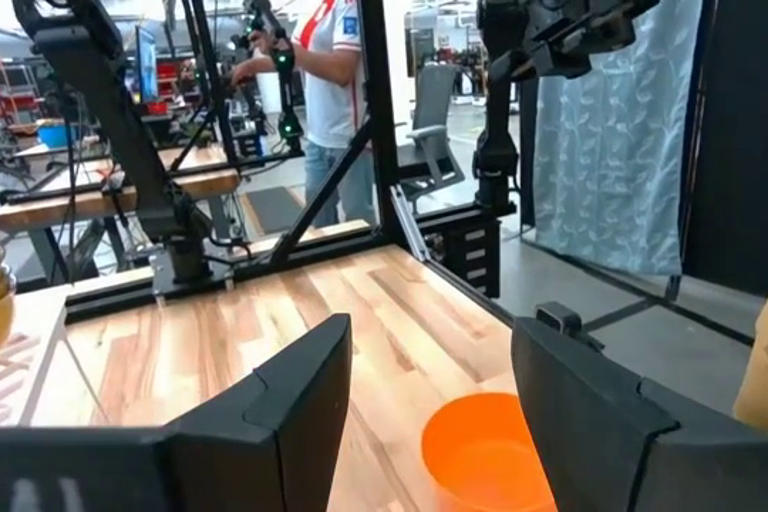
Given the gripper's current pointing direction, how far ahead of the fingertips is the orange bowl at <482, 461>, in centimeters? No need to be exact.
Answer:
About 20 centimeters
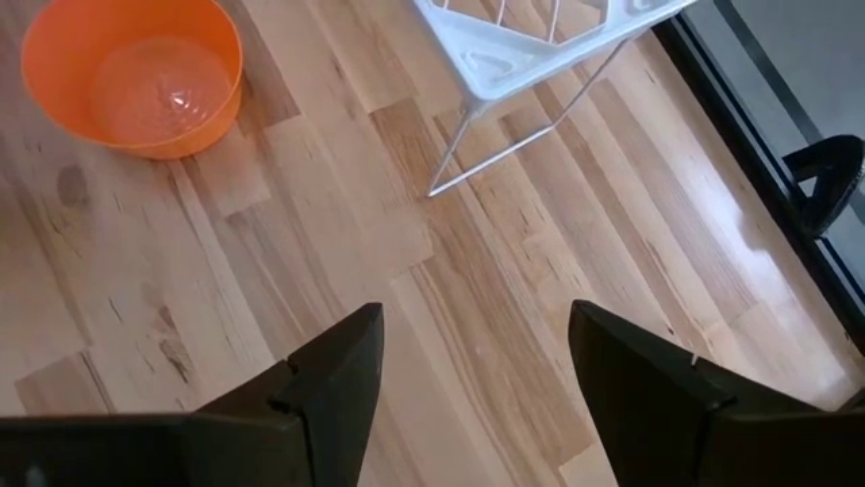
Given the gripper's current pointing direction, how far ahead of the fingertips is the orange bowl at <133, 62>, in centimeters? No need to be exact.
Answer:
About 23 centimeters
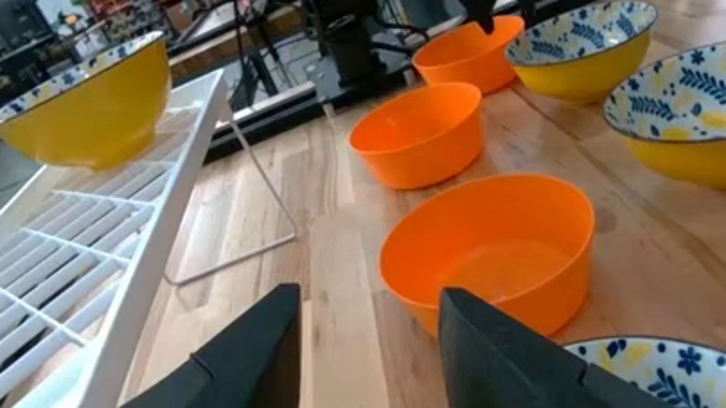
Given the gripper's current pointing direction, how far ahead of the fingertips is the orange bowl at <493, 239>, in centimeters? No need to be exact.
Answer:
About 26 centimeters
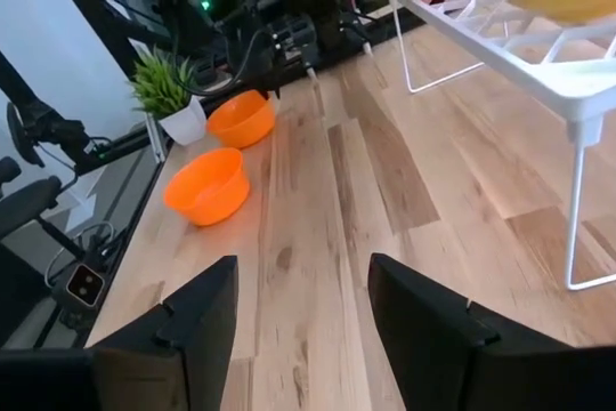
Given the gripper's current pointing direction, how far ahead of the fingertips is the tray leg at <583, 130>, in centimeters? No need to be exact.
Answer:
About 7 centimeters
